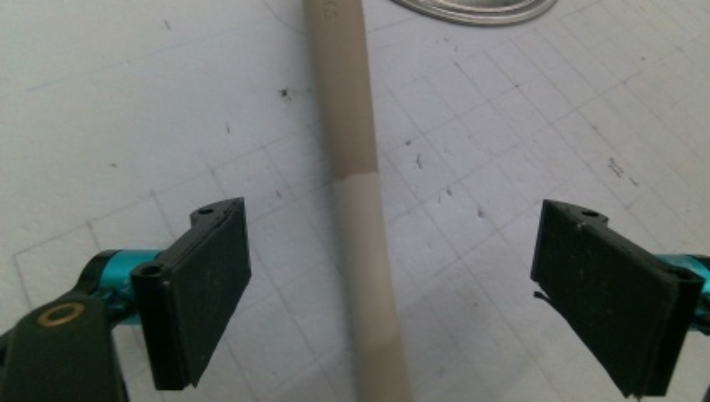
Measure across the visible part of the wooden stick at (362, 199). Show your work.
Actual size ≈ 1.7 cm
Endpoints: (334, 204), (380, 197)
Apparent size = sqrt((380 - 334)^2 + (204 - 197)^2) = 47 px
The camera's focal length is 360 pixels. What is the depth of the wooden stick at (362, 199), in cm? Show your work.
Distance from the camera = focal length * actual size / apparent size = 360 * 1.7 / 47 = 13.0 cm
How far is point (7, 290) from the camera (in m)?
0.101
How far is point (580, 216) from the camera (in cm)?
8.4
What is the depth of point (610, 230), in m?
0.078
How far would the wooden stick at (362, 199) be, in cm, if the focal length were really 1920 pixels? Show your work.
Distance from the camera = focal length * actual size / apparent size = 1920 * 1.7 / 47 = 69.4 cm
